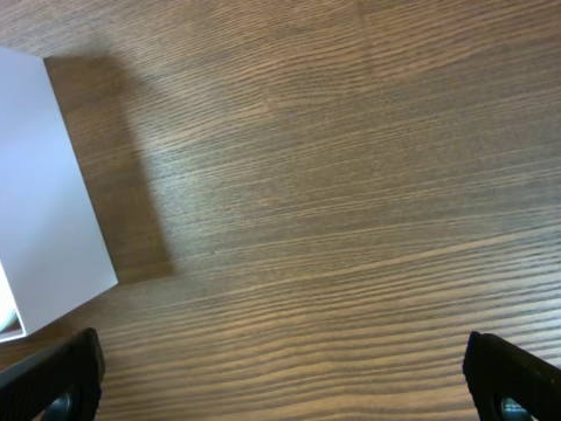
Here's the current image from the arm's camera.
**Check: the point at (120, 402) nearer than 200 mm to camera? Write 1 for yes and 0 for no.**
0

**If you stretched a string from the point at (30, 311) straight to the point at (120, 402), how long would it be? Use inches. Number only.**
6.0

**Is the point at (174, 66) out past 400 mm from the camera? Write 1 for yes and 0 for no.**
0

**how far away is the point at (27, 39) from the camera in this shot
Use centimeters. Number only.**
30.0

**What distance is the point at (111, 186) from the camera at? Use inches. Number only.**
12.1

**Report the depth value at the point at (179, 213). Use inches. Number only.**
11.8

